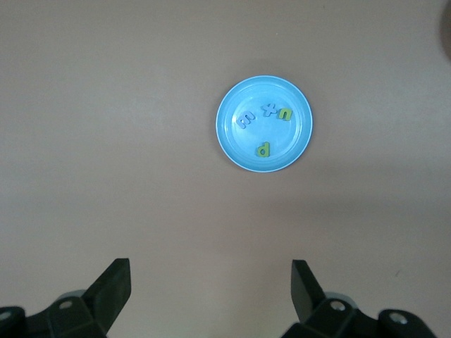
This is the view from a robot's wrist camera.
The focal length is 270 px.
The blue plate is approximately 0.198 m in width.
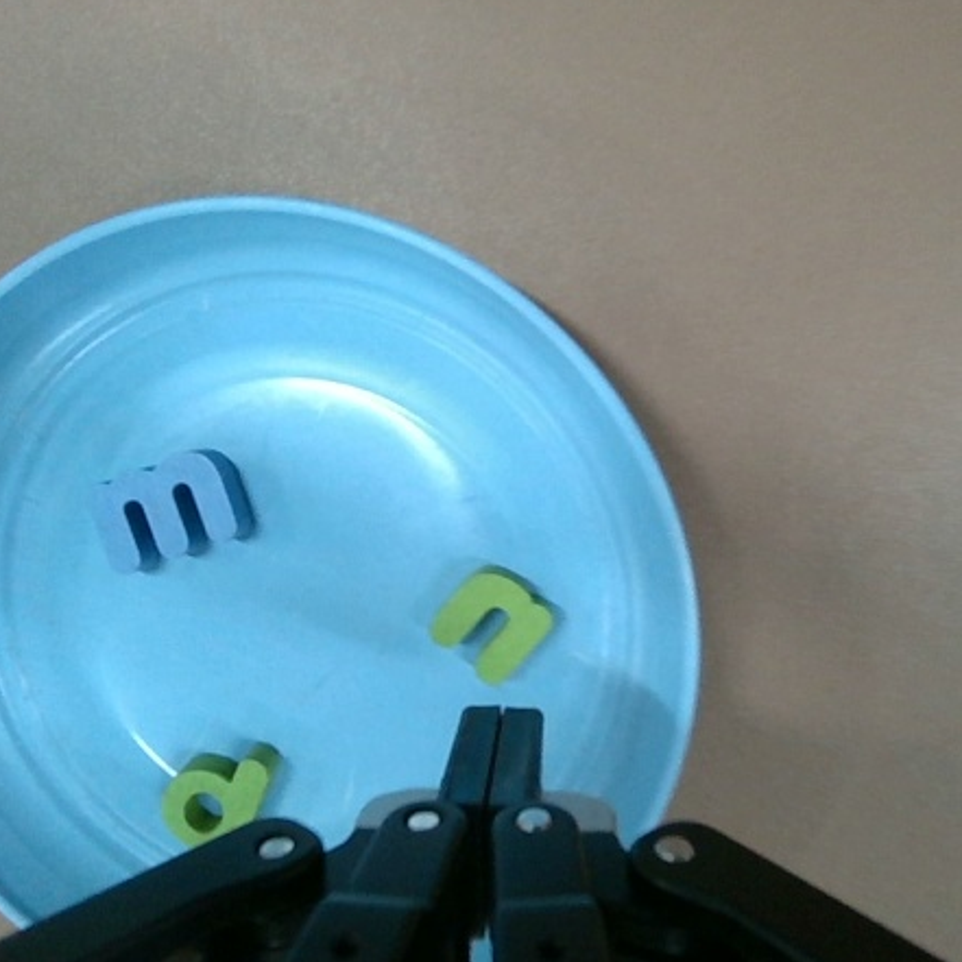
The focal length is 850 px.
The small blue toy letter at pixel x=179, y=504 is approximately 0.022 m in width.
